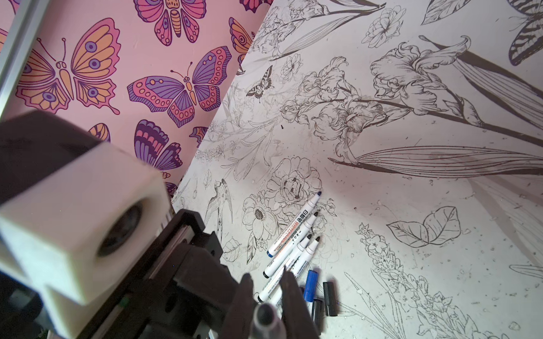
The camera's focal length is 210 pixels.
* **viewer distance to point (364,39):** 0.34 m.
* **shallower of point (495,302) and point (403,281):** Point (495,302).
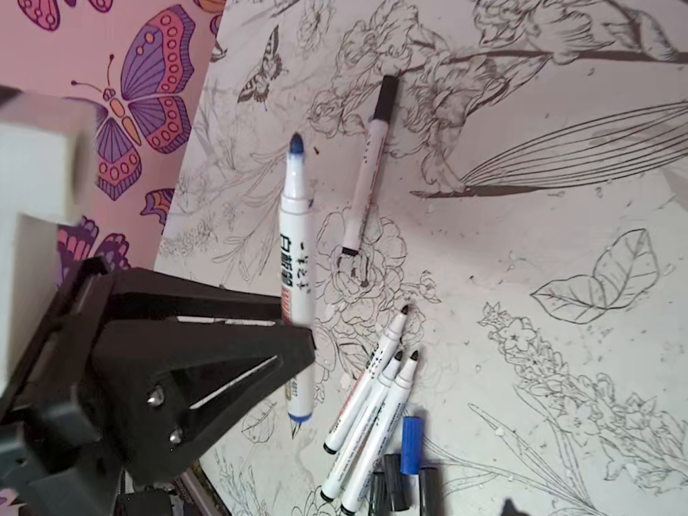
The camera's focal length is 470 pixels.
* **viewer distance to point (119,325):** 0.17 m.
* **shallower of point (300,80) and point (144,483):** Point (144,483).
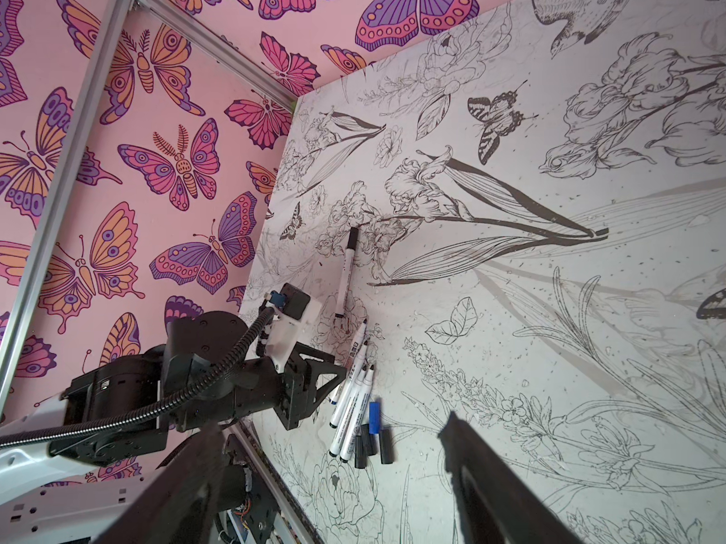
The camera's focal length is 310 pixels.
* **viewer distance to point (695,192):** 0.26 m.
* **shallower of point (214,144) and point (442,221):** Point (442,221).
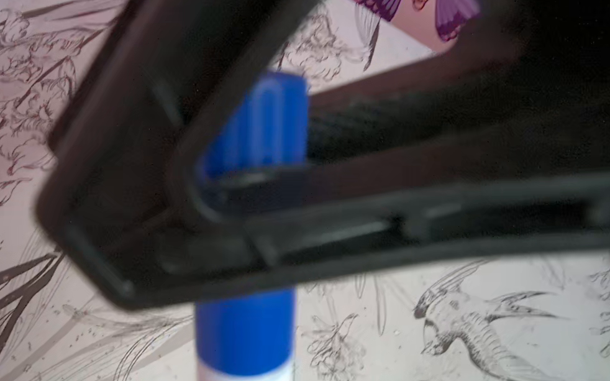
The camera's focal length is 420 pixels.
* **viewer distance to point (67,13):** 0.40 m.
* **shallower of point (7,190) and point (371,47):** Point (7,190).
